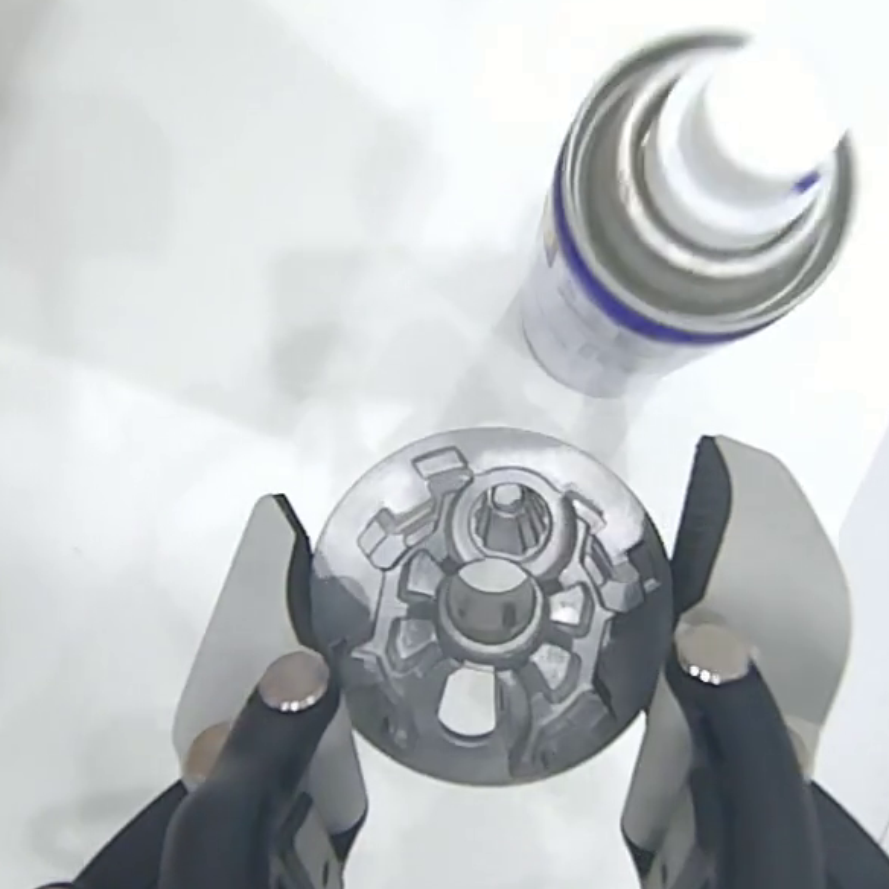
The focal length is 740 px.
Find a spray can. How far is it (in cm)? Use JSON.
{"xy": [699, 209], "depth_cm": 9.7}
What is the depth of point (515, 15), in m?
0.198
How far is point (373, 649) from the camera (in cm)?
11.2
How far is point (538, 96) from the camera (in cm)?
20.0
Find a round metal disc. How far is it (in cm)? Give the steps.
Position in the image: (489, 582)
Edges: (492, 428), (492, 784)
Apparent size = 784 − 428 = 356 px
Physical size ≈ 5.3 cm
Depth = focal length × physical size ÷ apparent size = 740 × 5.3 ÷ 356 = 11.0 cm
